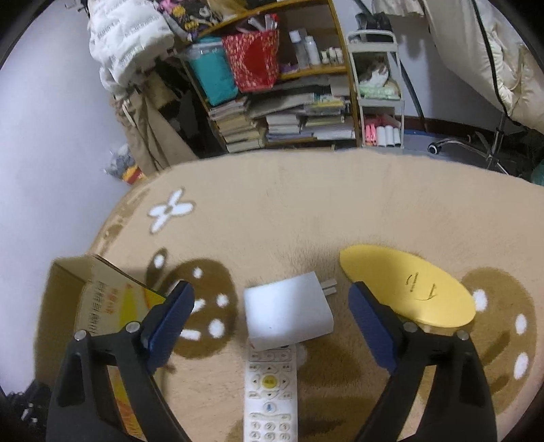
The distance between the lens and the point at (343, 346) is 5 in.
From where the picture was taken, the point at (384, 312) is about 3 in away.
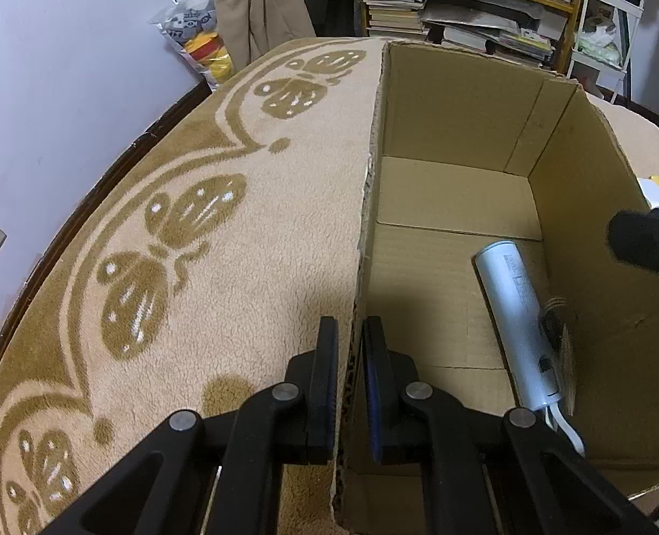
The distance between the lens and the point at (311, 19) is 35 in.
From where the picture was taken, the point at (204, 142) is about 13 in away.
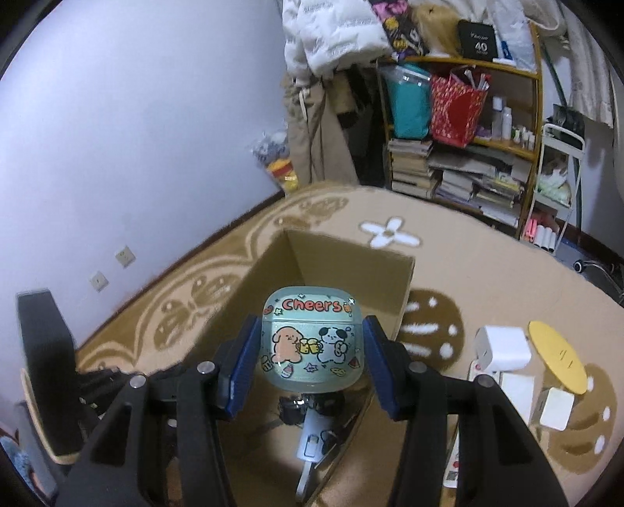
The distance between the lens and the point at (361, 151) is 44 in.
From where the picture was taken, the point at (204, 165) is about 40 in away.
